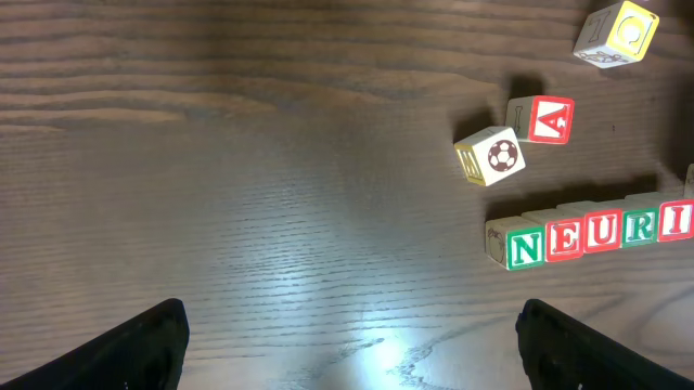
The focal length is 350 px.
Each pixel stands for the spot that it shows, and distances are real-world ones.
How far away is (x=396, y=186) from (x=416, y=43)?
10.0cm

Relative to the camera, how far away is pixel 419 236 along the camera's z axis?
0.874 feet

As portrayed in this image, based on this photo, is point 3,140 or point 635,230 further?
point 635,230

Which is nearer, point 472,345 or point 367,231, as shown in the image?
point 367,231

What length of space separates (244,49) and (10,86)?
14.5cm

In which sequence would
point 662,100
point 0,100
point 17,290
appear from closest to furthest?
point 0,100, point 17,290, point 662,100

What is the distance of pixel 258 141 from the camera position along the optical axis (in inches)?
9.46

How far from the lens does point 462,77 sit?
25.0cm

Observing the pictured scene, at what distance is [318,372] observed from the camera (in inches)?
10.84

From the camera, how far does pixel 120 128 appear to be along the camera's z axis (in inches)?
8.98

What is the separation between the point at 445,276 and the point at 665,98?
222 millimetres

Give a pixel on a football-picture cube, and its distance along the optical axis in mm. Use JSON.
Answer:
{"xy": [490, 155], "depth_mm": 230}

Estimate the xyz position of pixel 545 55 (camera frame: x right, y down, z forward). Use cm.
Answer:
(14.3, -10.2, 25.5)

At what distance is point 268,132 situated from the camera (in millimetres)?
240

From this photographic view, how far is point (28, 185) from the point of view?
227 mm

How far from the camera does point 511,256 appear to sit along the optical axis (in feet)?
0.80

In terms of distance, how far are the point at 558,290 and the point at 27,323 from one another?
0.40 m

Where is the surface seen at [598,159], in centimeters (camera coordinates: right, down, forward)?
(19.5, -2.8, 27.4)

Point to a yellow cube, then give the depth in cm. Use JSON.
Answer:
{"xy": [618, 30], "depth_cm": 22.7}
